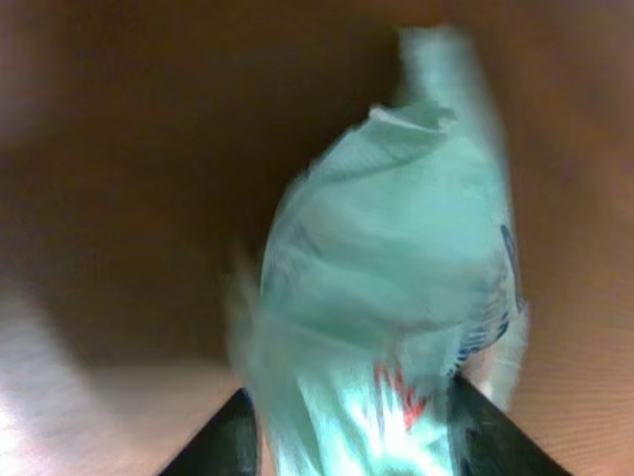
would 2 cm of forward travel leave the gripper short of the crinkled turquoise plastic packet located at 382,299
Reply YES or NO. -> NO
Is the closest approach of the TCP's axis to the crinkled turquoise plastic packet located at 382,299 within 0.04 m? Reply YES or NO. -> YES
